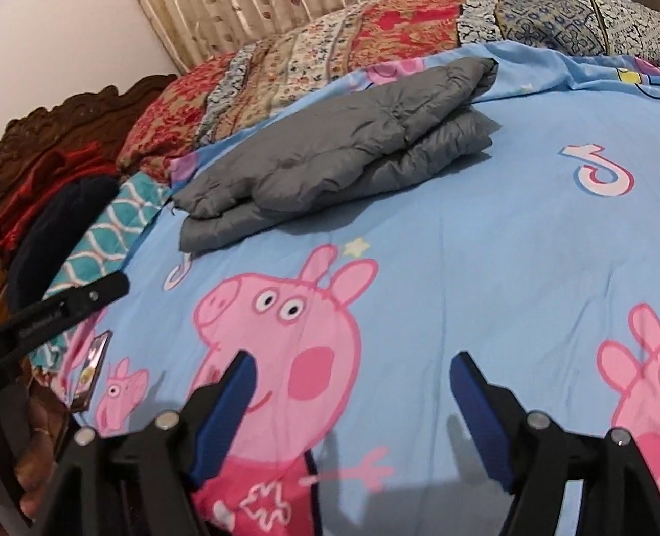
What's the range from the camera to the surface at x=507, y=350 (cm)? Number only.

18.3

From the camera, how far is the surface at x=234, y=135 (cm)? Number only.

69.4

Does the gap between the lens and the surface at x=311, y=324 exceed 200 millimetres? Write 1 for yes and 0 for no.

1

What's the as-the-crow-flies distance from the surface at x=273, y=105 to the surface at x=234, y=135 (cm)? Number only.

12.8

